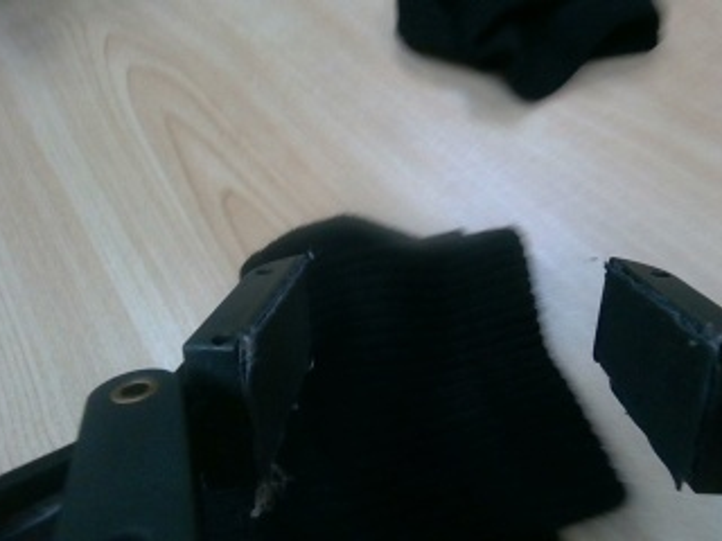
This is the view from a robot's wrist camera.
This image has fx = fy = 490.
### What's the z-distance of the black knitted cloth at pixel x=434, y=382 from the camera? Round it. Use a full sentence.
The black knitted cloth at pixel x=434, y=382 appears at a camera distance of 11 cm.

